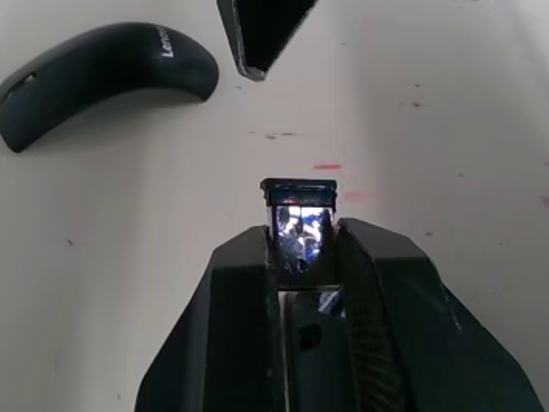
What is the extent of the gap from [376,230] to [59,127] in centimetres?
23.6

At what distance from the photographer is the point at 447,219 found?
252 mm

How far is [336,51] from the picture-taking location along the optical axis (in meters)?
0.320

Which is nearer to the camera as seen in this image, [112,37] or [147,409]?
[147,409]

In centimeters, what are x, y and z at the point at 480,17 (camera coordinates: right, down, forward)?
(11.2, -10.2, 33.2)

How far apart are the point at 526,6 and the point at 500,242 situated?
0.533 ft

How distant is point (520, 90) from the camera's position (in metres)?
0.298

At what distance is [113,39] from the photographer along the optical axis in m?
0.279

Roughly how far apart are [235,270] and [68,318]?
170mm

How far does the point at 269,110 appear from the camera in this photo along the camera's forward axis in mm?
295

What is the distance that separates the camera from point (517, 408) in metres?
0.064

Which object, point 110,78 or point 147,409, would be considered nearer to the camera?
point 147,409

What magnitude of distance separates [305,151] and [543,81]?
0.125 m

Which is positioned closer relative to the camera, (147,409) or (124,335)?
(147,409)

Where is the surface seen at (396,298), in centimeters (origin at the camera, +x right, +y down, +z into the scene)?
(1.4, 1.1, 7.3)

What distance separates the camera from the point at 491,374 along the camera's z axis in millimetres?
66

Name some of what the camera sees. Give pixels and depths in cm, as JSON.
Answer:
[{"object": "small dark receiver", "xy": [302, 231], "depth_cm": 10.4}, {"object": "mouse cover", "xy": [105, 82], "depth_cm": 27.6}]

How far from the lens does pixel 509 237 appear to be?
9.70 inches
